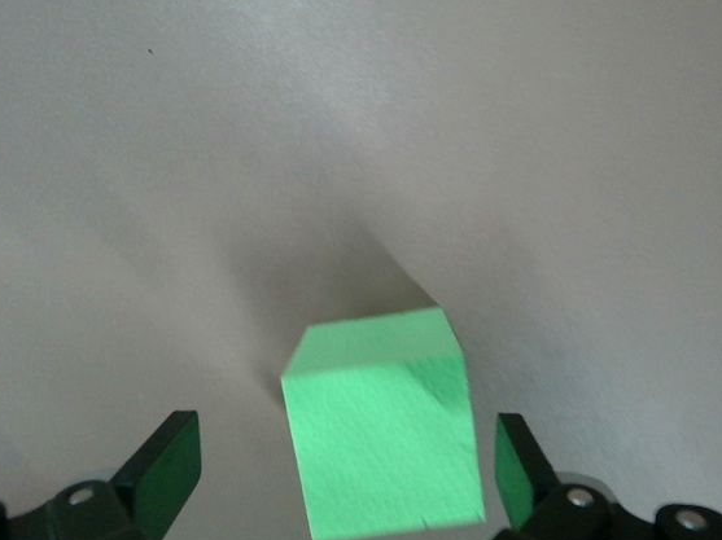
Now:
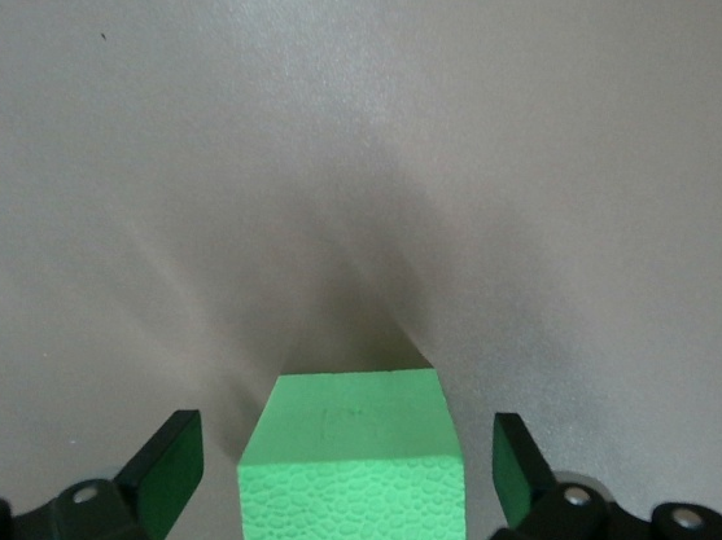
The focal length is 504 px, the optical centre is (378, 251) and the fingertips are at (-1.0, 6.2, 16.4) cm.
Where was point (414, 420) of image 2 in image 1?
[424, 340]
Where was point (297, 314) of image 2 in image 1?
[312, 286]
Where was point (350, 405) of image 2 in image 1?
[370, 337]
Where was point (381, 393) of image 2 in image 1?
[396, 327]
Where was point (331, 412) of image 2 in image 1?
[354, 342]
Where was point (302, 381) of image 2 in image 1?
[328, 327]
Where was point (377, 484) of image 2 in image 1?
[397, 385]
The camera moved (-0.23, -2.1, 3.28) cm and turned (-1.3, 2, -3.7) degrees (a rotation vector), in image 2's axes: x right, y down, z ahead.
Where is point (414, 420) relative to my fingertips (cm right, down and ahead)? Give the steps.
Same point in image 1: (424, 340)
Lens distortion: small
With the camera's turn undone = (424, 340) rotated by (1.3, -2, 3.7) degrees = (401, 330)
Disparity in y = 330 - 420 = -90 px
Pixels from centre = 330 - 251 = 79 px
Depth = (focal length * move down - pixels from centre * move ahead) / disparity = (504 * (-2.1) - 79 * 3.28) / (-90) = (-1058.4 - 259.12) / (-90) = -1317.52 / (-90) = 14.6 cm
Right of the camera = (x - centre x) * depth / focal length = (414 - 378) * 14.6 / 504 = 1.0 cm
Down from the camera = (y - centre y) * depth / focal length = (420 - 251) * 14.6 / 504 = 4.9 cm
Offset = (right, down, depth) - fingertips = (1.0, 4.9, 14.6) - (-1.0, 6.2, 16.4) = (2.0, -1.3, -1.8) cm
Between the fingers? maybe
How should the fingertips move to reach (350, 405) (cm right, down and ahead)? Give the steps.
Same point in image 1: (370, 337)
Lens distortion: small
With the camera's turn undone = (370, 337) rotated by (1.3, -2, 3.7) degrees = (347, 324)
Disparity in y = 324 - 405 = -81 px
Pixels from centre = 324 - 251 = 73 px
Depth = (focal length * move down - pixels from centre * move ahead) / disparity = (504 * (-2.1) - 73 * 3.28) / (-81) = (-1058.4 - 239.44) / (-81) = -1297.84 / (-81) = 16.0 cm
Right of the camera = (x - centre x) * depth / focal length = (350 - 378) * 16.0 / 504 = -0.9 cm
Down from the camera = (y - centre y) * depth / focal length = (405 - 251) * 16.0 / 504 = 4.9 cm
Offset = (right, down, depth) - fingertips = (-0.9, 4.9, 16.0) - (-1.0, 6.2, 16.4) = (0.1, -1.3, -0.4) cm
Between the fingers? maybe
